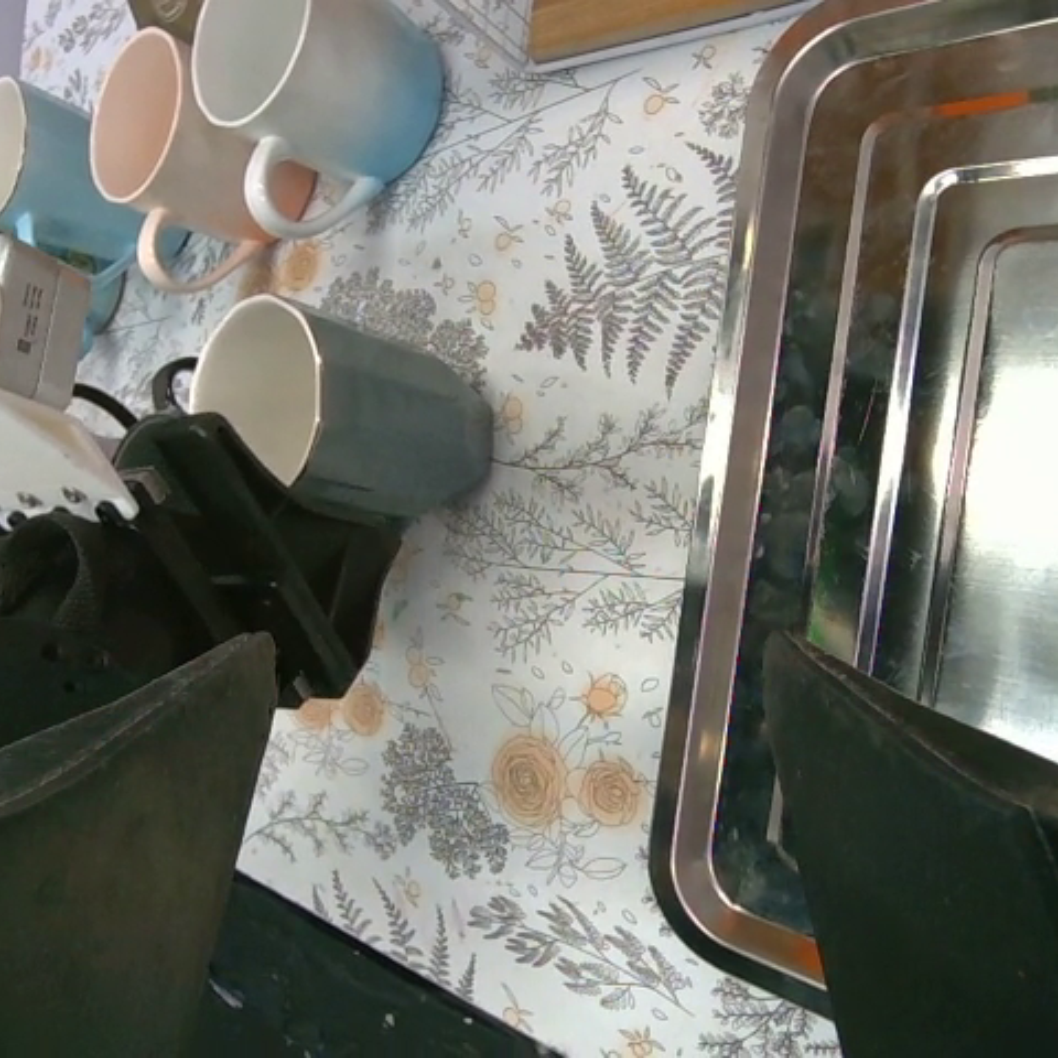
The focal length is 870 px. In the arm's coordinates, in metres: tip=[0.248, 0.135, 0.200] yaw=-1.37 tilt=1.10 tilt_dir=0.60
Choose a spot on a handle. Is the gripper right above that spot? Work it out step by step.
Handle: at (272, 148)
Where the gripper would land: (850, 634)
Gap right in the picture ≈ -0.223 m
Gap up in the picture ≈ 0.215 m
Picture right, in the arm's axes = (cos(yaw), sin(yaw)) = (cos(-1.37), sin(-1.37)) = (0.199, -0.980)
Picture up, in the arm's axes = (-sin(yaw), cos(yaw)) = (0.980, 0.199)
Move = gap right · picture right + gap up · picture up = -0.223 · (0.199, -0.980) + 0.215 · (0.980, 0.199) = (0.166, 0.261) m
Goal = tip + move = (0.248, 0.135) + (0.166, 0.261) = (0.414, 0.396) m
Distance to move = √(0.166² + 0.261²) = 0.309 m
Lined up (within 0.02 m)? 0.309 ≥ 0.02, so no
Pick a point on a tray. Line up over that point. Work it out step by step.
Tray: at (968, 439)
Where the gripper would land: (850, 634)
Gap right in the picture ≈ 0.039 m
Gap up in the picture ≈ 0.063 m
Picture right, in the arm's axes = (cos(yaw), sin(yaw)) = (cos(-1.37), sin(-1.37)) = (0.199, -0.980)
Picture up, in the arm's axes = (-sin(yaw), cos(yaw)) = (0.980, 0.199)
Move = gap right · picture right + gap up · picture up = 0.039 · (0.199, -0.980) + 0.063 · (0.980, 0.199) = (0.070, -0.026) m
Goal = tip + move = (0.248, 0.135) + (0.070, -0.026) = (0.318, 0.109) m
Distance to move = √(0.070² + (-0.026)²) = 0.075 m
Lined up before the move (within 0.02 m)? 0.075 ≥ 0.02, so no
